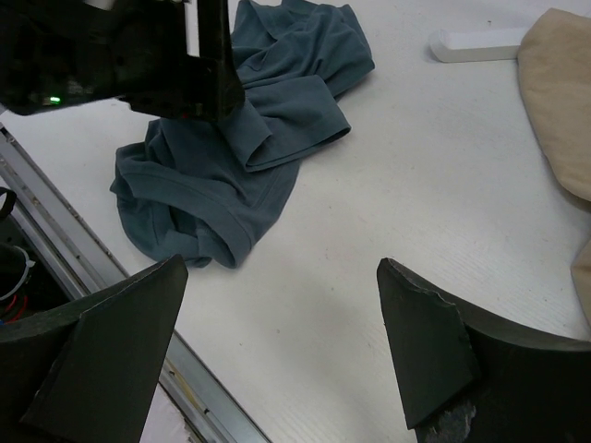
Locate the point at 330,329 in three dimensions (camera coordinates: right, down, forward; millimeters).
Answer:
(32, 96, 337)

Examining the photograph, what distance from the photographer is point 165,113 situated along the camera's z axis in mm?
301

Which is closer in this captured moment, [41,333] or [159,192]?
[41,333]

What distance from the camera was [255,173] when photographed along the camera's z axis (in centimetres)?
40.1

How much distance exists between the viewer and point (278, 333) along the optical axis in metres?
0.344

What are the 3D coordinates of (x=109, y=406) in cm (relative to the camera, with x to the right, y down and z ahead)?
(-4.8, 4.6, 9.1)

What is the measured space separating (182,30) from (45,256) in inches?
13.40

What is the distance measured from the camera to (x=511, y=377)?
6.1 cm

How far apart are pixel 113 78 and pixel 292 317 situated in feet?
0.802

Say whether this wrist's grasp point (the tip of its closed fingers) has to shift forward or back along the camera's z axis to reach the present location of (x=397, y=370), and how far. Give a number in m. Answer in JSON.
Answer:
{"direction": "back", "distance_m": 0.023}

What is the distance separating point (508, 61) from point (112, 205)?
51.3cm

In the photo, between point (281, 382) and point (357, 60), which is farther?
point (357, 60)

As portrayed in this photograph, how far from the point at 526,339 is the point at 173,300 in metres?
0.115

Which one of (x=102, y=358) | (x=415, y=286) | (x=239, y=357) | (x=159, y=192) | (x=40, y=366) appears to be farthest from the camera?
(x=159, y=192)

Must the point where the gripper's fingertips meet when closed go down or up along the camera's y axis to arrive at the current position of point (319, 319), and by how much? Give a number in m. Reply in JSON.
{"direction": "down", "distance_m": 0.071}

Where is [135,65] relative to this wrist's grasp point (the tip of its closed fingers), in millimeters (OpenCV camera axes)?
(-97, -120, 80)

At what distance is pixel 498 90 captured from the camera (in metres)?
0.414

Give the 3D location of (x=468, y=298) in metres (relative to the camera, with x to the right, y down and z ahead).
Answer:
(0.157, 0.065, 0.326)

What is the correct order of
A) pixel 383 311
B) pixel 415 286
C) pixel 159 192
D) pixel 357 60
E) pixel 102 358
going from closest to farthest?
pixel 102 358 < pixel 415 286 < pixel 383 311 < pixel 159 192 < pixel 357 60

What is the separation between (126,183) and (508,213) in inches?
15.69

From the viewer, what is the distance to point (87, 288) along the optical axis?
1.351 ft

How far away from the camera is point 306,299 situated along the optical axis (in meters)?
0.353

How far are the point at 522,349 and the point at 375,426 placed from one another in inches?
10.98

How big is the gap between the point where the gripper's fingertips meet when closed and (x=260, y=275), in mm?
227

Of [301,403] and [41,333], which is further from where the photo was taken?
[301,403]

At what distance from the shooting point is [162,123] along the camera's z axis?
0.382m

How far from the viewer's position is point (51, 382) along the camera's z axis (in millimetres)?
69
